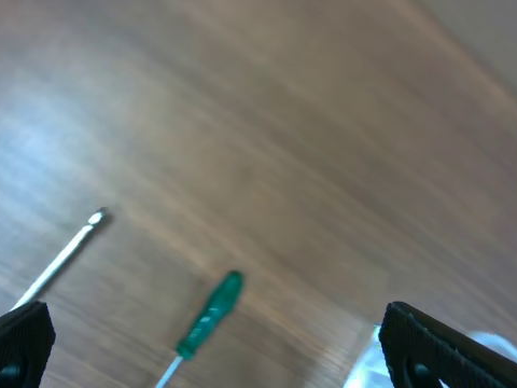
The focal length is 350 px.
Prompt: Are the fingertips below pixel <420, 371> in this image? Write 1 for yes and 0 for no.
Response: 0.

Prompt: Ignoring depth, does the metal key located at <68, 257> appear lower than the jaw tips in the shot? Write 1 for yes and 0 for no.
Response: 0.

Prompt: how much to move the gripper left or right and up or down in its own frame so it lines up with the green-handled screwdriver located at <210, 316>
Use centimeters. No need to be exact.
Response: The in-plane displacement from the gripper axis to the green-handled screwdriver located at <210, 316> amounts to 1 centimeter to the left and 12 centimeters down.

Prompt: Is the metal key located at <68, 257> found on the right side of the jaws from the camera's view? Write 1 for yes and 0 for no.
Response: 0

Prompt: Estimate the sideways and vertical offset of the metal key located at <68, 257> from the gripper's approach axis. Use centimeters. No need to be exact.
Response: The alignment correction needed for the metal key located at <68, 257> in the tool frame is 11 centimeters left and 8 centimeters down.

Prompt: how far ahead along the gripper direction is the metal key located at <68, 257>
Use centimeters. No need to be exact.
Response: The forward distance from the fingertips along the approach axis to the metal key located at <68, 257> is 13 centimeters.

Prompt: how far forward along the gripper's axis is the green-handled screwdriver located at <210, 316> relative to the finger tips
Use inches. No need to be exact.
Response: Counting only the direction the gripper points, the green-handled screwdriver located at <210, 316> is ahead of the jaw tips by 5 inches.

